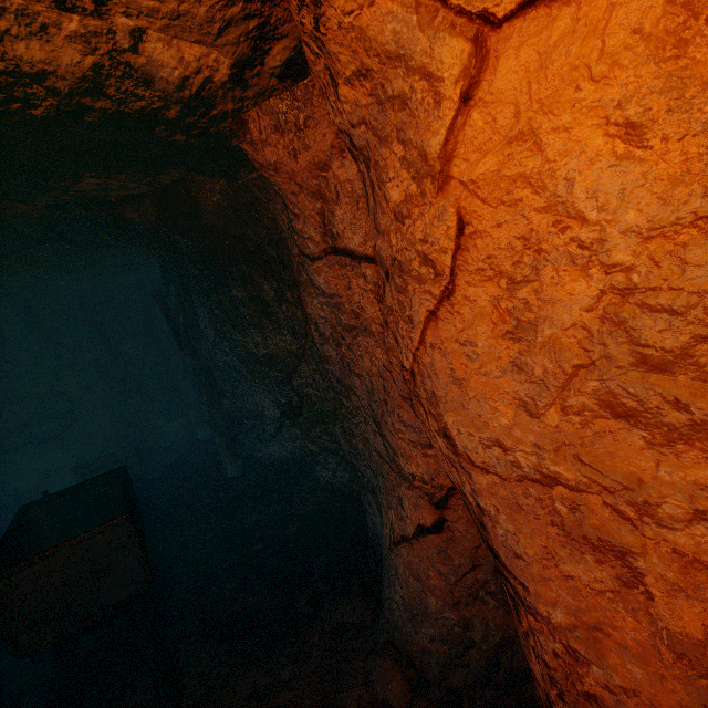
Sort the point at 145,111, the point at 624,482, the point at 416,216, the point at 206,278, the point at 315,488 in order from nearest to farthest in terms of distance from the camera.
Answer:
the point at 624,482
the point at 416,216
the point at 145,111
the point at 206,278
the point at 315,488

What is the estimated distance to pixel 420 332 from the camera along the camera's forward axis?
2131mm

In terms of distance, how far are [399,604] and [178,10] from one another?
404 centimetres

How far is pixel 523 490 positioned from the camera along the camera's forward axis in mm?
1783

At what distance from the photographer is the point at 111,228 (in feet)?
14.8

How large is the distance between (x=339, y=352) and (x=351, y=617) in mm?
2417

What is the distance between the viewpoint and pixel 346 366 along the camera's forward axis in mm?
3387

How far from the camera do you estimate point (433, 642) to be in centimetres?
264

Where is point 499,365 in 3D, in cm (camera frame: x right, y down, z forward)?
(73, 6, 178)

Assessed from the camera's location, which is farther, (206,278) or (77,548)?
(206,278)

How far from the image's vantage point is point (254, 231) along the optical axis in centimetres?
399

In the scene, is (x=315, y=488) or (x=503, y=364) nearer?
(x=503, y=364)

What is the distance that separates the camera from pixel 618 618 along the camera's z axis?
151cm

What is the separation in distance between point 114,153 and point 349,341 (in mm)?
2496

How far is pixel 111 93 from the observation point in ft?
6.91

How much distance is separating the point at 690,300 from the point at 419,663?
2992 mm

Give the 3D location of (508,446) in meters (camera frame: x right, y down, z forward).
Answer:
(0.79, 0.47, 1.81)

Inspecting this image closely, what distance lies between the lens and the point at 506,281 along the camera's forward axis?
5.45 ft

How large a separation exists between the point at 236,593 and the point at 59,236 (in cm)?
509

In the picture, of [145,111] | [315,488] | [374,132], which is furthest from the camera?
[315,488]

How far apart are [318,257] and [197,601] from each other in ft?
12.8

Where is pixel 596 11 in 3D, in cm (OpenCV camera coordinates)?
(78, -109, 113)

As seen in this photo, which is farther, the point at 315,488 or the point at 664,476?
the point at 315,488
